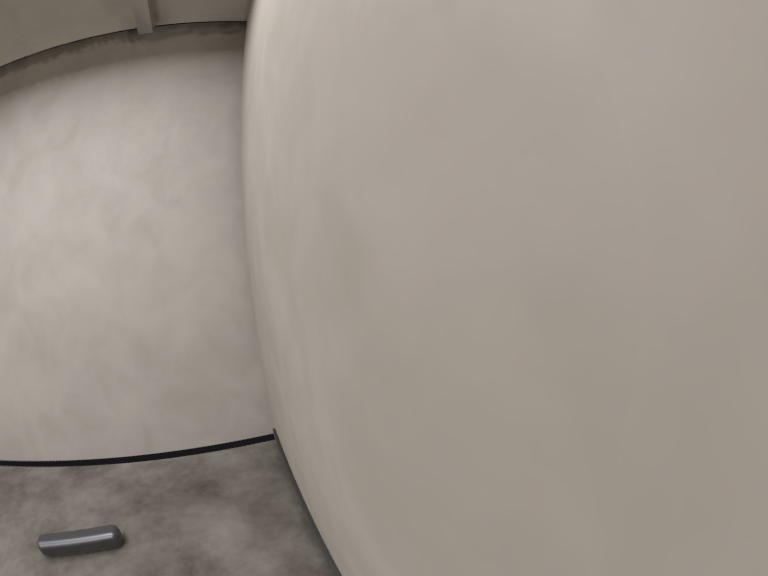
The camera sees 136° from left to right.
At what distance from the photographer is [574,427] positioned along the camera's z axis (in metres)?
0.107

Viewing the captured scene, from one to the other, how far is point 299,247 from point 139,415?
223.8 cm

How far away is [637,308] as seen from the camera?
83 mm

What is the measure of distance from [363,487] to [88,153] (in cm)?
259.0

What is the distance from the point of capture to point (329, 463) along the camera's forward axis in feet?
1.781

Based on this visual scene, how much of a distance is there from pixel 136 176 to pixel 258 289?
1418 millimetres

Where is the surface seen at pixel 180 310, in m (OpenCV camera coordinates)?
(-1.355, 0.150, 1.867)

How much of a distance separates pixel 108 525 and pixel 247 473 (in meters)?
0.948

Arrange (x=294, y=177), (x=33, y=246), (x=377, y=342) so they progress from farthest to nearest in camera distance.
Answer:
1. (x=33, y=246)
2. (x=294, y=177)
3. (x=377, y=342)

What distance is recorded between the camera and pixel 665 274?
0.239 feet

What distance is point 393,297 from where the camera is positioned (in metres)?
0.233

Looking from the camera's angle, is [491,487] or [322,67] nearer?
[491,487]

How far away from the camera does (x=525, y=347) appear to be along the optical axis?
13.0 cm

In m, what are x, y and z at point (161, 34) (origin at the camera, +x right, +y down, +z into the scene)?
(-1.740, -1.983, 1.553)

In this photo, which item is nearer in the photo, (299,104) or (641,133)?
(641,133)

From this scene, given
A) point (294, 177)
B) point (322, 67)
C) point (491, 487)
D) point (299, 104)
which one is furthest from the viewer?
point (294, 177)

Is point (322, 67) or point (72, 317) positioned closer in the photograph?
point (322, 67)

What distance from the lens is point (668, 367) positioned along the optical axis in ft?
0.239

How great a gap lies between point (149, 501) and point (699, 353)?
224.2 centimetres

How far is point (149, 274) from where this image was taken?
1755mm

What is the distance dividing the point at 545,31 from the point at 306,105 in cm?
36.8

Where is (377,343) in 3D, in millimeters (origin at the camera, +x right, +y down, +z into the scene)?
(-5, 46, 269)

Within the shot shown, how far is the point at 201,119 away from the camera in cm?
182.7
